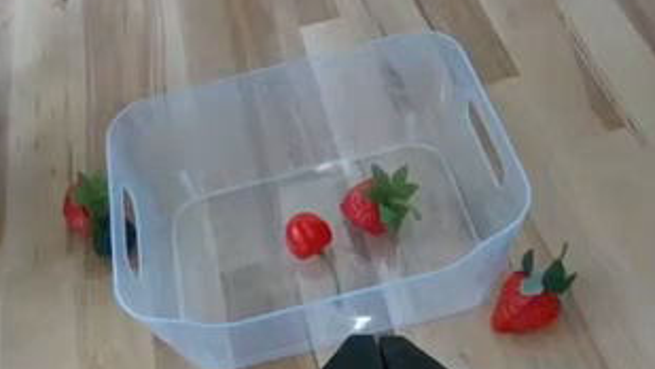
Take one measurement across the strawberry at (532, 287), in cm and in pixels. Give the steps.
Real size ~ 2.7 cm
Edge pixels: (508, 277), (559, 299)
Size in the image = sqrt((559 - 508)**2 + (299 - 277)**2) = 56 px
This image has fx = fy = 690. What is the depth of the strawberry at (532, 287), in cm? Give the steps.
Distance = focal length * real size / size in the image = 690 * 2.7 / 56 = 33.3 cm
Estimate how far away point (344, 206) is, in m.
0.40
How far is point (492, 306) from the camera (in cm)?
36.5
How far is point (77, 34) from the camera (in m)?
0.53
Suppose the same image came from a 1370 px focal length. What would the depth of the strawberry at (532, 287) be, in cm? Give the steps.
Distance = focal length * real size / size in the image = 1370 * 2.7 / 56 = 66.1 cm
